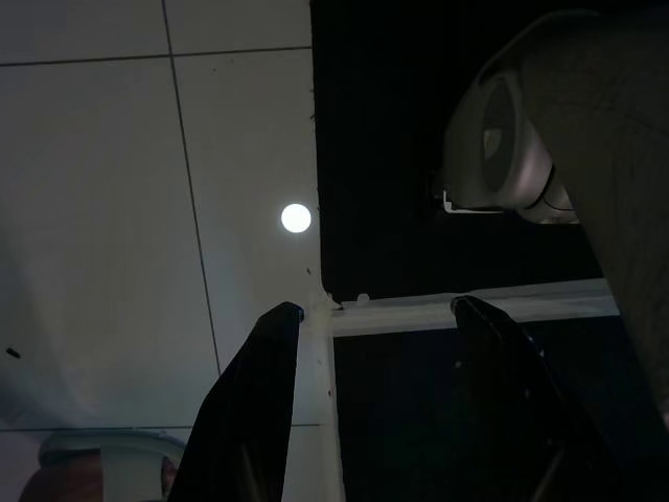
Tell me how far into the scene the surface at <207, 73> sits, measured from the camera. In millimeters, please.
Close to 579 millimeters.
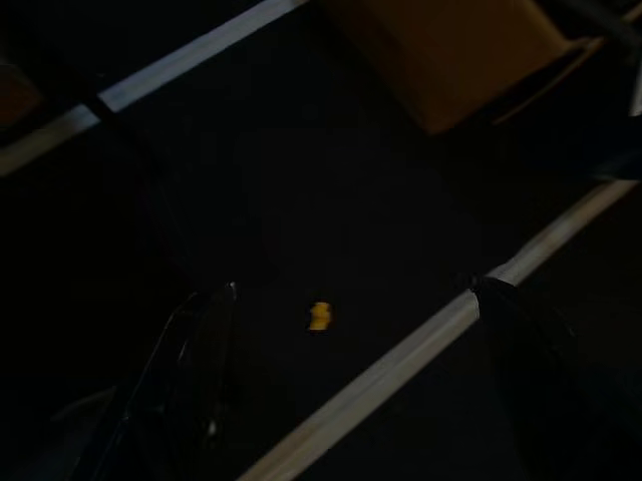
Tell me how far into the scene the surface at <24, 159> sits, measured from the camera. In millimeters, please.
Close to 497 millimeters.
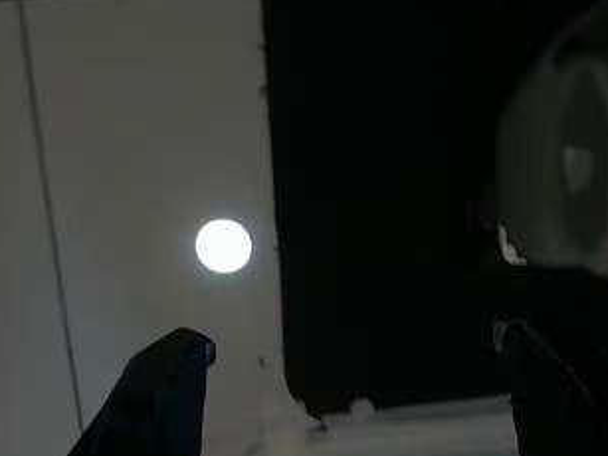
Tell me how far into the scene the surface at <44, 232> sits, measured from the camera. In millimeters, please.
Close to 672 millimeters.
